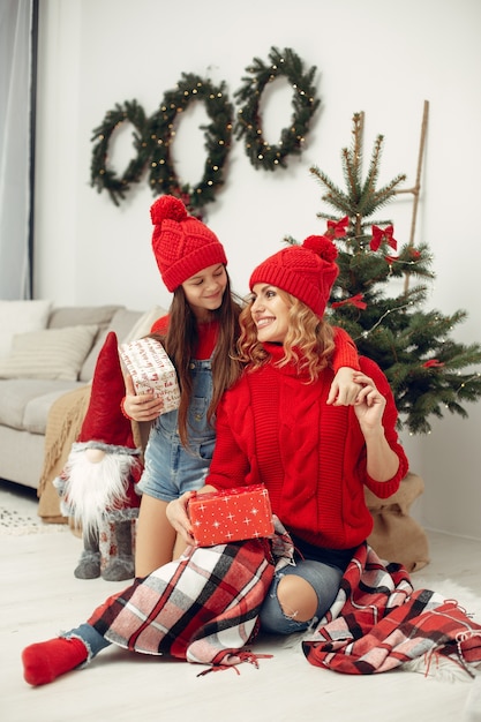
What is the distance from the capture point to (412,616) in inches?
77.2

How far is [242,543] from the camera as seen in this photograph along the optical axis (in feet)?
6.54

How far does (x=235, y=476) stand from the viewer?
7.09 ft

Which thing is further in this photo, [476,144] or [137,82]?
[137,82]

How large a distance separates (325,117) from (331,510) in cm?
202

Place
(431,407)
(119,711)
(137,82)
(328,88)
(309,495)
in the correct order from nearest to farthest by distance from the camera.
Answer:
(119,711), (309,495), (431,407), (328,88), (137,82)

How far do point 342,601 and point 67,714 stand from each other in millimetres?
698

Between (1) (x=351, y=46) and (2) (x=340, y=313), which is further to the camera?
(1) (x=351, y=46)

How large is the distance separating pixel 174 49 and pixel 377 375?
2.85m

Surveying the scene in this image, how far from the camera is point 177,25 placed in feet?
14.5

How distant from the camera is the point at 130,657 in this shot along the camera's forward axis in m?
1.93

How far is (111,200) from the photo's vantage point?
4.89 m

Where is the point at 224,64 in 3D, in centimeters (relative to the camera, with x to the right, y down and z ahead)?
(-7, -138, 412)

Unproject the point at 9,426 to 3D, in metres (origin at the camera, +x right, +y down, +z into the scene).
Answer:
(-0.97, 0.27, 3.73)

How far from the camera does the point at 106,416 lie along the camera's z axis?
2496 mm

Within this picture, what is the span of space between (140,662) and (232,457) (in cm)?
53

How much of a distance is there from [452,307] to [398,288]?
248 millimetres

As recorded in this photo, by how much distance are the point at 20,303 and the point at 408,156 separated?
241cm

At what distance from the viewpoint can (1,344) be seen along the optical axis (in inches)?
181

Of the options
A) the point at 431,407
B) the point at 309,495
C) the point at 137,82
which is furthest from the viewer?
the point at 137,82

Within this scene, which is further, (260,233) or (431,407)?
(260,233)

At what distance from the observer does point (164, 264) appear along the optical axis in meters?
2.22

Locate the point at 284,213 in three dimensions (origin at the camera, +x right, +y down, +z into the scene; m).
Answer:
(0.19, -0.63, 3.80)
